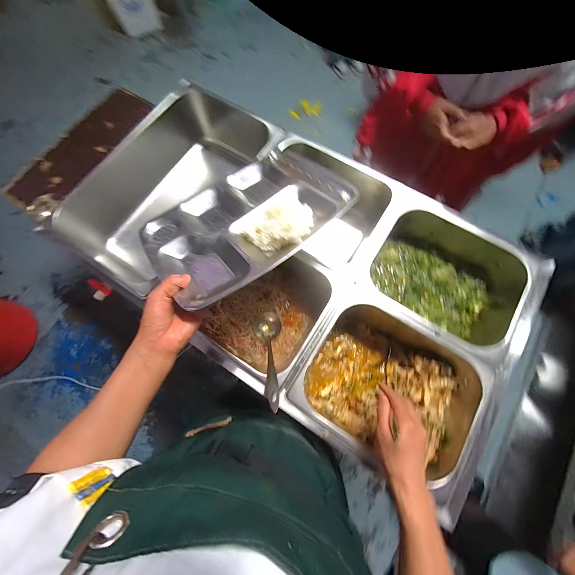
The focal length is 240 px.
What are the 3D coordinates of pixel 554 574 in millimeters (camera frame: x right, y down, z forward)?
(617, 665, 567)

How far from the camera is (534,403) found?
120.8cm

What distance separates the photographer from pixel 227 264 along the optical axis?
0.384m

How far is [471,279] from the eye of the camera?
2.007ft

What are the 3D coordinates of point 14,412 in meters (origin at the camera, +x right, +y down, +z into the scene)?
(-1.390, 0.637, 1.247)

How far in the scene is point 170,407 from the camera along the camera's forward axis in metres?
1.266

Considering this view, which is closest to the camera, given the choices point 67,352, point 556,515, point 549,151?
point 556,515

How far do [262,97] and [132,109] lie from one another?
1682mm

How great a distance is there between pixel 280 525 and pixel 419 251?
2.088ft

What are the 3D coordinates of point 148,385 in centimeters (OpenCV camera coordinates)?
(-18.6, 13.1, 32.7)

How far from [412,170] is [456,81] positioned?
0.269 m

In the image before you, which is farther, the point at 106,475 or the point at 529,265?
the point at 529,265

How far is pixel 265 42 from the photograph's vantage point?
203.7 centimetres

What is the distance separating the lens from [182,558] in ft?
0.496

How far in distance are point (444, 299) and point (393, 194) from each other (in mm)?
288

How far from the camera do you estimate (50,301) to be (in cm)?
143.4

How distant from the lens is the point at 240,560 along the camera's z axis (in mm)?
158

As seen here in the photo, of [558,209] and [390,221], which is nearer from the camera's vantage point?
[390,221]

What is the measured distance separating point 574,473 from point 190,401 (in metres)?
1.673

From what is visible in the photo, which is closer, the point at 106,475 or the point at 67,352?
the point at 106,475

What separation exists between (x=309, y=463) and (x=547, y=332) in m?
1.671

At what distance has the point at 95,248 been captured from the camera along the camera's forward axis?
651mm

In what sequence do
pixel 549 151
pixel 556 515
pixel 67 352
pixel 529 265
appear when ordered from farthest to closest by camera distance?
pixel 549 151
pixel 67 352
pixel 556 515
pixel 529 265
